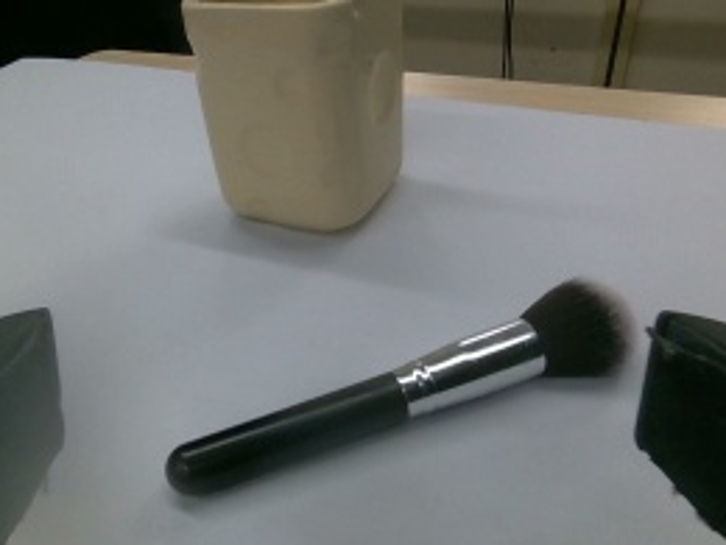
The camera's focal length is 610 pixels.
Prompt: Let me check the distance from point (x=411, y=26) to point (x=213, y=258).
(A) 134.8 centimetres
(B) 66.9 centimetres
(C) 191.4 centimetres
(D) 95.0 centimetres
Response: A

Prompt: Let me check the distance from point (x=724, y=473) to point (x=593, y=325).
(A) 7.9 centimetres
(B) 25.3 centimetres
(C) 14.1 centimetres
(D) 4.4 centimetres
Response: C

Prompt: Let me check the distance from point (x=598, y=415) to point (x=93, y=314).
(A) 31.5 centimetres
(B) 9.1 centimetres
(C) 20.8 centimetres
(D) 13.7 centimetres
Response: C

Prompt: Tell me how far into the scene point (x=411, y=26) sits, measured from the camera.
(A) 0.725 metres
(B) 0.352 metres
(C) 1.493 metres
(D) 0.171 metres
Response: C

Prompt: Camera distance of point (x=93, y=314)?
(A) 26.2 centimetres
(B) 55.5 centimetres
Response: A

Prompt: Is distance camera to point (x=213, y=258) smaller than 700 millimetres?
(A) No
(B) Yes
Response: B

